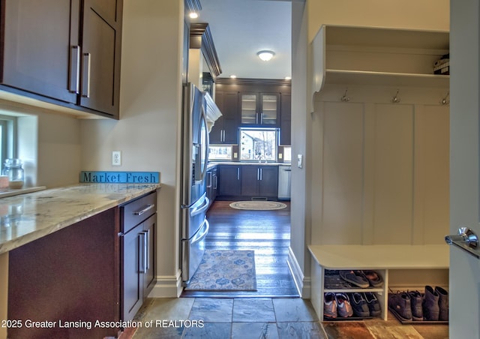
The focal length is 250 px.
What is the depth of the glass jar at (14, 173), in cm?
150.3
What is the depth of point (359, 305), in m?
1.729
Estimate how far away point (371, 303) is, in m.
1.727
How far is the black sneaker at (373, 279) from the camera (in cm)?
175.8
